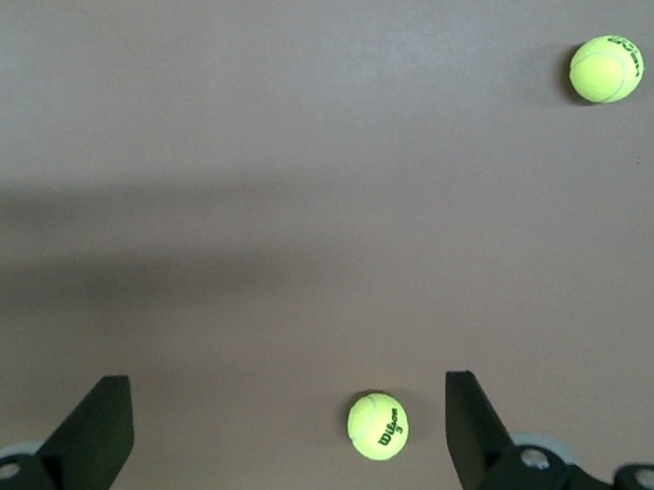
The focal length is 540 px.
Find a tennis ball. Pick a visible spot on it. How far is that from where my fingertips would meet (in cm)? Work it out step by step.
Where the fingertips would meet: at (289, 381), depth ≈ 16.4 cm
Tennis ball: at (607, 64), depth ≈ 51.8 cm
Ahead = object depth - fingertip depth = 51.8 - 16.4 = 35.4 cm
Right of the fingertips ≈ 28.7 cm
Down from the fingertips ≈ -18.0 cm
Total distance = √(ahead² + right² + down²) = √(35.4² + 28.7² + (-18.0)²) = 49.0 cm
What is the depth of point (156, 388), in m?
0.623
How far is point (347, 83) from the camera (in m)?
0.570
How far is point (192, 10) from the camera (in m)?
0.558
